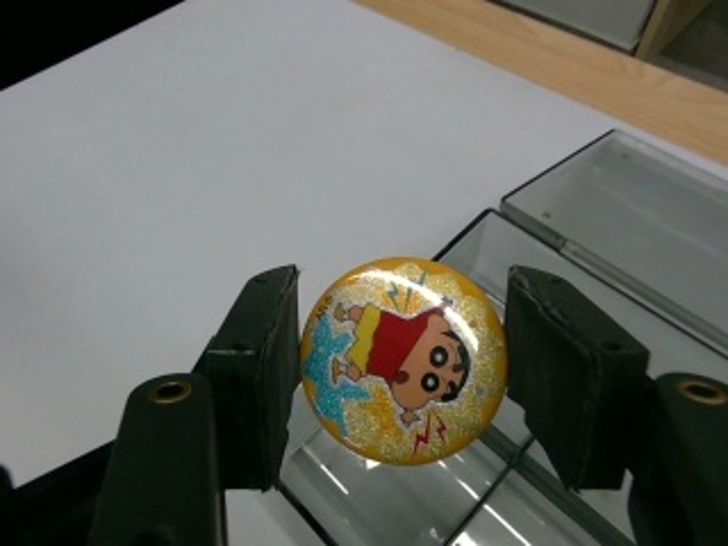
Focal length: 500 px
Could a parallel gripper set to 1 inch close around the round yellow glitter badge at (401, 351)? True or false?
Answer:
false
